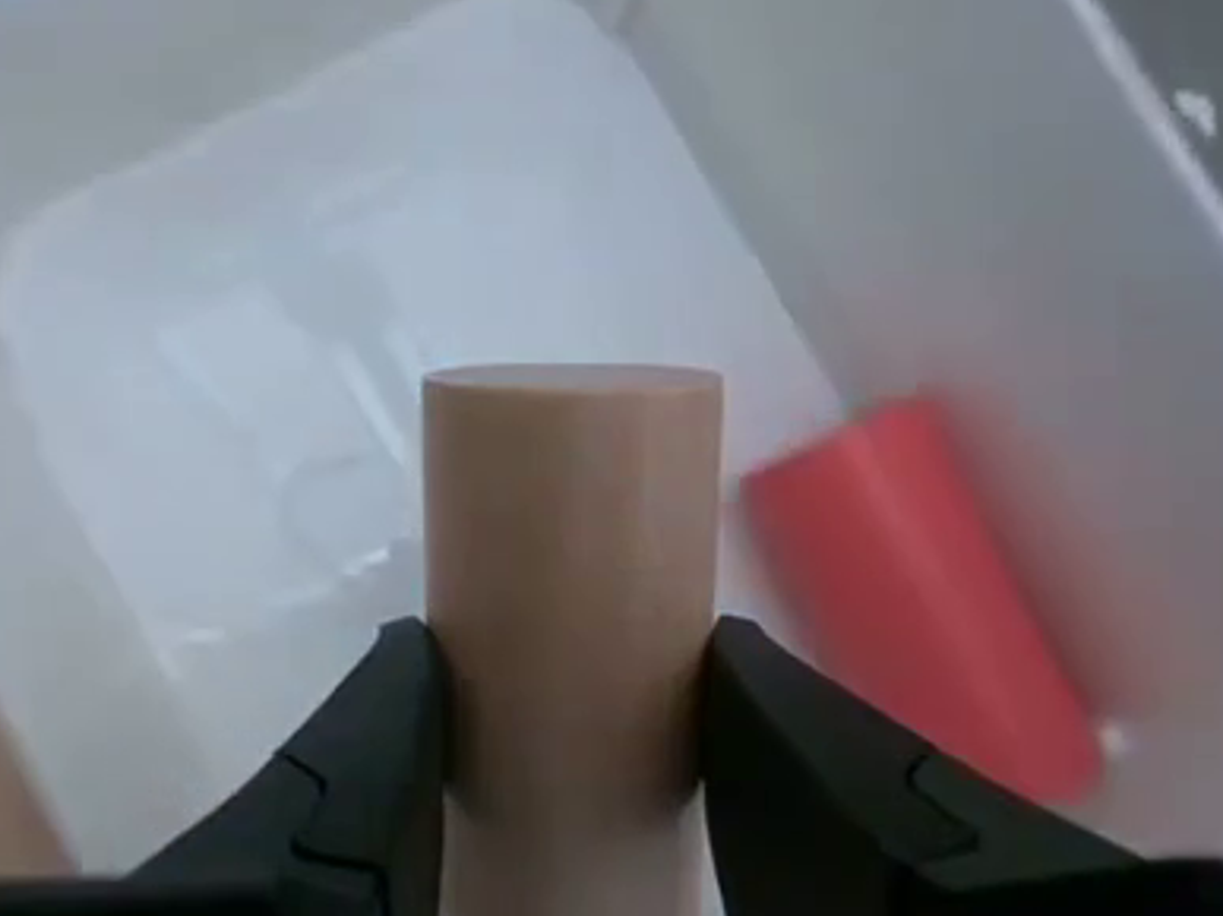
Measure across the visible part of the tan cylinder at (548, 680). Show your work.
Physical size ≈ 2.2 cm
Edges: (456, 680), (696, 680)
Size in pixels = 696 − 456 = 240 px
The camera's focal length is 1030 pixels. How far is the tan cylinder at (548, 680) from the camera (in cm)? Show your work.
Distance from the camera = focal length × physical size ÷ size in pixels = 1030 × 2.2 ÷ 240 = 9.4 cm
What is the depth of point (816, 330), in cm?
17.3
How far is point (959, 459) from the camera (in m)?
0.150
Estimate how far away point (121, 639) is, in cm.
16.4
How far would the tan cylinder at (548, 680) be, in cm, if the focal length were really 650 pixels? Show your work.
Distance from the camera = focal length × physical size ÷ size in pixels = 650 × 2.2 ÷ 240 = 6.0 cm
